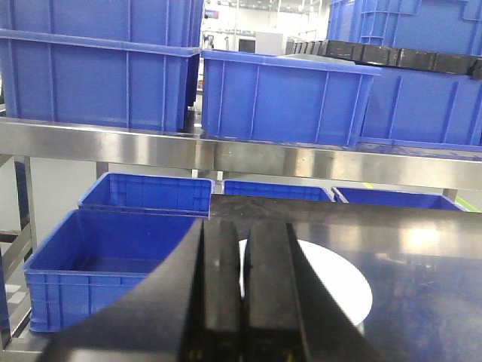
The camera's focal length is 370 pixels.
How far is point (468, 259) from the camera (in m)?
0.545
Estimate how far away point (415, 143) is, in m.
0.849
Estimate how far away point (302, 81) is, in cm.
71.2
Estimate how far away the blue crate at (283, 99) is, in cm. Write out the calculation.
True size ≈ 31.9 cm
Endpoints: (203, 91), (365, 108)
Size in pixels = √((365 − 203)² + (108 − 91)²) = 163 px
Distance = focal length × true size / size in pixels = 370 × 31.9 / 163 = 72.4 cm
